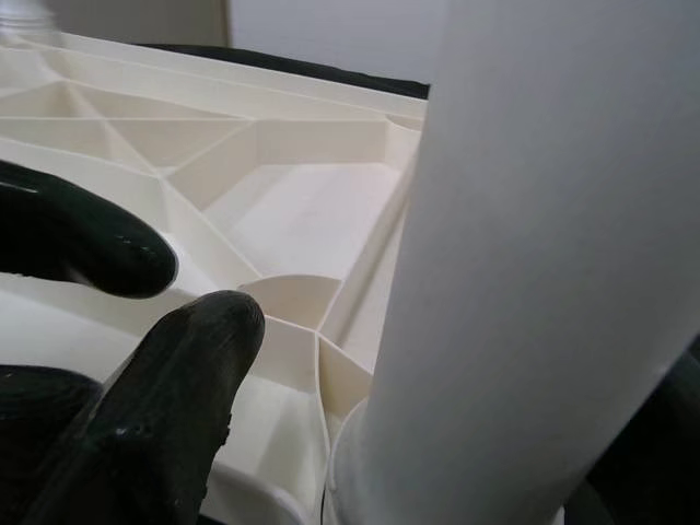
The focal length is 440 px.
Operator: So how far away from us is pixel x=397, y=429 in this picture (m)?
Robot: 0.064 m
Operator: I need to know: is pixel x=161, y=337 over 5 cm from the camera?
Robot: yes
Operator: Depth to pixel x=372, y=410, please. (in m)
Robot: 0.070 m
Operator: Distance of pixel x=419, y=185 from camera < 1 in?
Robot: no
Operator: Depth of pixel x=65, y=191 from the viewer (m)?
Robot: 0.095 m
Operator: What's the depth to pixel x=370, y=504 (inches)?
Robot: 2.9 in
